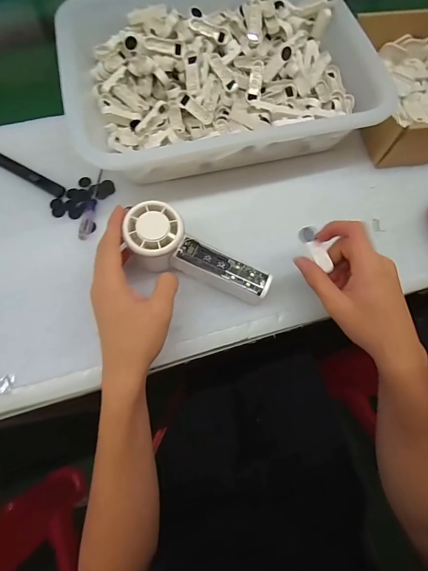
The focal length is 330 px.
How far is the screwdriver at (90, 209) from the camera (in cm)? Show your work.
Edge pixels: (100, 169), (87, 238)
True span across the line of sight ~ 8.0 cm
Apparent span = sqrt((100 - 87)**2 + (238 - 169)**2) = 70 px
Depth = focal length * true span / apparent span = 330 * 8.0 / 70 = 37.7 cm
